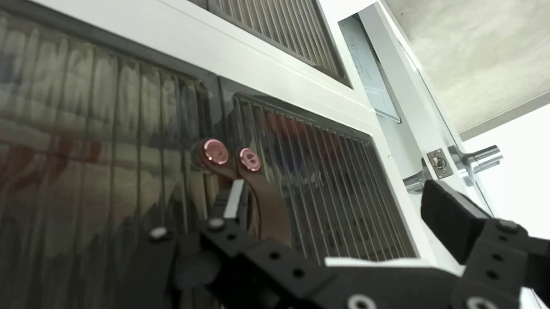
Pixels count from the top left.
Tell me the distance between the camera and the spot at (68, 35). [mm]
Looking through the camera, the spot at (68, 35) is about 160 mm away.

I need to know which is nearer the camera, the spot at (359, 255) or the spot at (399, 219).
Of the spot at (359, 255) and the spot at (399, 219), the camera is closer to the spot at (359, 255).

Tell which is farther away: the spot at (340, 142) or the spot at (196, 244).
Between the spot at (196, 244) and the spot at (340, 142), the one that lies farther from the camera is the spot at (340, 142).

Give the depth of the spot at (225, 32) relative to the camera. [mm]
The distance from the camera to the spot at (225, 32) is 250 mm.

